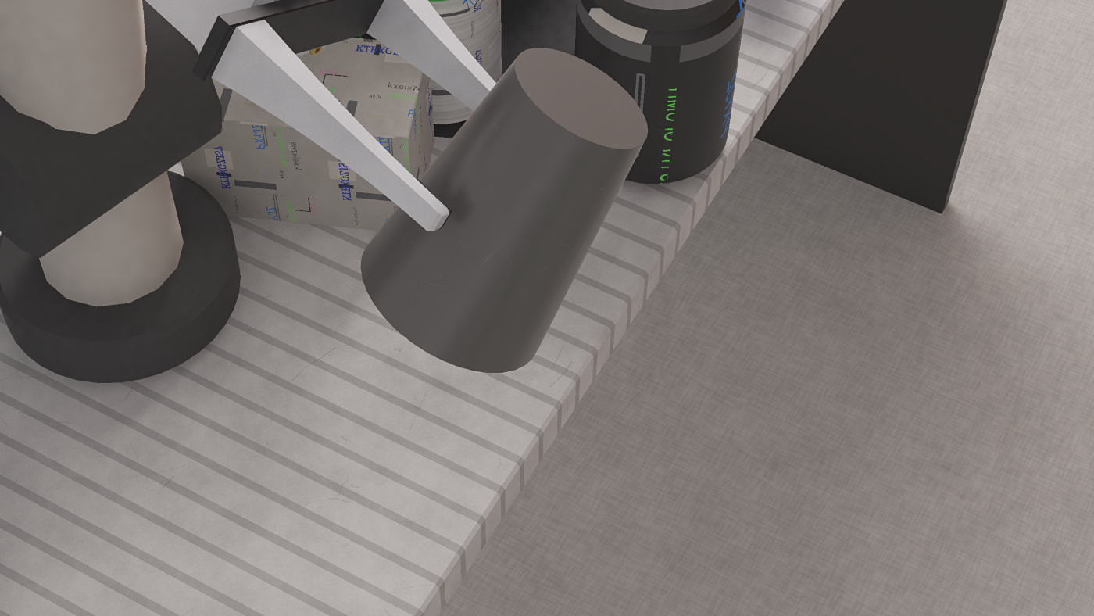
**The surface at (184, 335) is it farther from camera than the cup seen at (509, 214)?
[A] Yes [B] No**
[A]

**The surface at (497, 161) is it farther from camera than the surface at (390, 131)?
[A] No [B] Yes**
[A]

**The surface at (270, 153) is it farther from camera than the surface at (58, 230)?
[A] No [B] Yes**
[B]

